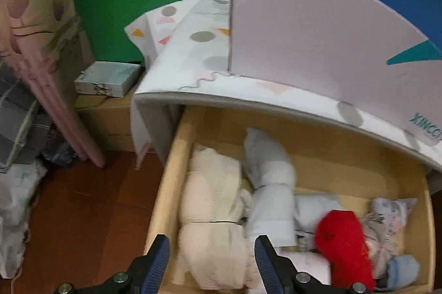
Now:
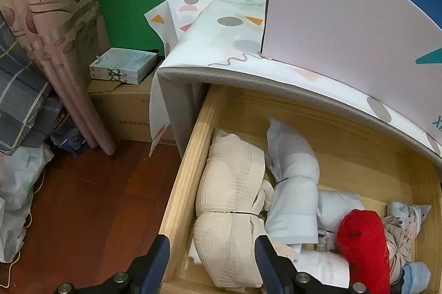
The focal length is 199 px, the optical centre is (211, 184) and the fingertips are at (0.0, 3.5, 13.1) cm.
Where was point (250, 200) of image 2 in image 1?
[228, 210]
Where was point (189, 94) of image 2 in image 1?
[166, 112]
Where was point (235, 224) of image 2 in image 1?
[215, 232]
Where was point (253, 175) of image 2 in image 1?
[230, 186]
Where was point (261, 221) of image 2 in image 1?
[240, 228]
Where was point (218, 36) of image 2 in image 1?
[190, 54]
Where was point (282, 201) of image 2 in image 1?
[259, 208]
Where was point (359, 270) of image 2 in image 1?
[339, 268]
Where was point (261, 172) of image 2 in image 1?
[236, 183]
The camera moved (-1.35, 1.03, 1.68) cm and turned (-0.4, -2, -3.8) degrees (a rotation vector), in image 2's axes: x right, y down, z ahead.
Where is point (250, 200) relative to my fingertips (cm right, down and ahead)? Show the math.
Match in image 1: (228, 210)
Lens distortion: small
With the camera's turn undone = (228, 210) rotated by (0.4, 2, 3.8) degrees = (233, 210)
Parallax in x = 233 - 250 = -17 px
Pixels from centre = 233 - 211 = 22 px
Depth = (focal length * move right - pixels from centre * move ahead) / parallax = (199 * (-1.35) - 22 * 1.68) / (-17) = (-268.65 - 36.96) / (-17) = -305.61 / (-17) = 18.0 cm
Right of the camera = (x - centre x) * depth / focal length = (250 - 211) * 18.0 / 199 = 3.5 cm
Down from the camera = (y - centre y) * depth / focal length = (200 - 184) * 18.0 / 199 = 1.4 cm
Offset = (right, down, depth) - fingertips = (3.5, 1.4, 18.0) - (0.0, 3.5, 13.1) = (3.5, -2.1, 4.9) cm
Between the fingers? no
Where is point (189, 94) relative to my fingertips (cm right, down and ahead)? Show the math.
Match in image 1: (166, 112)
Lens distortion: too large to triangulate
Estimated depth ≈ 18.3 cm
Right of the camera ≈ -2.2 cm
Down from the camera ≈ -9.1 cm
Offset = (right, down, depth) - fingertips = (-2.2, -9.1, 18.3) - (0.0, 3.5, 13.1) = (-2.2, -12.6, 5.2) cm
Between the fingers? no
